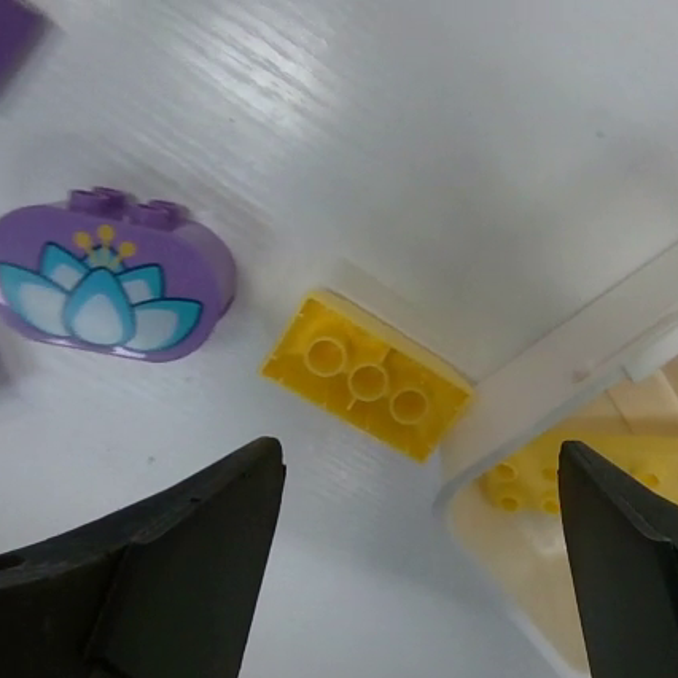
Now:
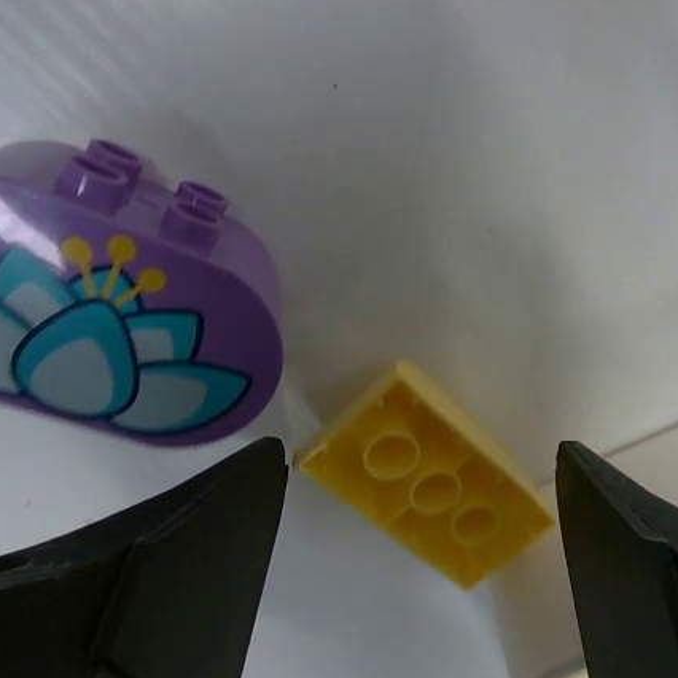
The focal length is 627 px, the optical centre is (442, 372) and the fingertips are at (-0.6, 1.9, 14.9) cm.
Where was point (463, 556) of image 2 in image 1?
[410, 435]
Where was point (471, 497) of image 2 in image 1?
[398, 383]
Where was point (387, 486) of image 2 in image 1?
[330, 381]
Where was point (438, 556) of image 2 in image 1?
[391, 437]
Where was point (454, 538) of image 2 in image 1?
[396, 419]
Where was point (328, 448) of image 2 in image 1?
[276, 356]
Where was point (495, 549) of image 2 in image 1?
[432, 426]
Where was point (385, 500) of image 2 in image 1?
[333, 394]
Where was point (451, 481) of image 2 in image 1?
[377, 371]
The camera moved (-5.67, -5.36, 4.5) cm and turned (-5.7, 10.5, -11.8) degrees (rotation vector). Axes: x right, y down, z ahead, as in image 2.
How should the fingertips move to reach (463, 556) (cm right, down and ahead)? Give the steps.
Match in image 1: (410, 435)
Lens distortion: small
Corrected for the turn = (410, 435) rotated by (5.7, -10.5, 11.8) degrees = (287, 353)
Disparity in y = 353 − 556 = -203 px
Pixels from centre = 353 − 372 = -19 px
Depth = (focal length × move down − pixels from centre × move ahead) / disparity = (627 × (-5.36) − (-19) × 4.5) / (-203) = (-3360.72 − (-85.5)) / (-203) = -3275.22 / (-203) = 16.1 cm
Right of the camera = (x − centre x) × depth / focal length = (463 − 442) × 16.1 / 627 = 0.5 cm
Down from the camera = (y − centre y) × depth / focal length = (556 − 372) × 16.1 / 627 = 4.7 cm
From the fingertips = (right, down, depth) − fingertips = (0.5, 4.7, 16.1) − (-0.6, 1.9, 14.9) = (1.1, 2.8, 1.2) cm
Would closing now pinch that exact spot? no
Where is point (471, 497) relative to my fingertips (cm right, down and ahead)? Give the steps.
Match in image 1: (398, 383)
Lens distortion: small
Corrected for the turn = (398, 383) rotated by (5.7, -10.5, 11.8) degrees = (285, 298)
Disparity in y = 298 − 497 = -199 px
Pixels from centre = 298 − 372 = -74 px
Depth = (focal length × move down − pixels from centre × move ahead) / disparity = (627 × (-5.36) − (-74) × 4.5) / (-199) = (-3360.72 − (-333)) / (-199) = -3027.72 / (-199) = 15.2 cm
Right of the camera = (x − centre x) × depth / focal length = (471 − 442) × 15.2 / 627 = 0.7 cm
Down from the camera = (y − centre y) × depth / focal length = (497 − 372) × 15.2 / 627 = 3.0 cm
From the fingertips = (right, down, depth) − fingertips = (0.7, 3.0, 15.2) − (-0.6, 1.9, 14.9) = (1.3, 1.1, 0.3) cm
Would closing now pinch that exact spot? yes
